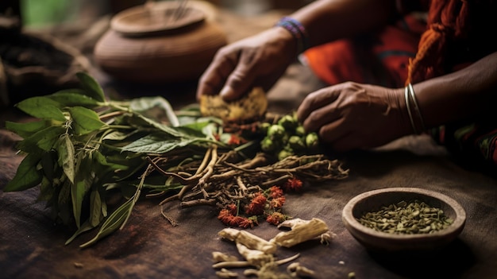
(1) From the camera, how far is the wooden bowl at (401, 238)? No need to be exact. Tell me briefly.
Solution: 871 millimetres, roughly.
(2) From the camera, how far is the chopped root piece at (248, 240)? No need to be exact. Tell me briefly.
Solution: 939 millimetres, roughly.
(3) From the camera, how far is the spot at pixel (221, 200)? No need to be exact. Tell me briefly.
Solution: 1036 millimetres, roughly.
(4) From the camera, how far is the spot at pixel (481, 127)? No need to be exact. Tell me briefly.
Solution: 1109 millimetres, roughly.
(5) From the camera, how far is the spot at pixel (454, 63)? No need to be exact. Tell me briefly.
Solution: 1152 millimetres, roughly.
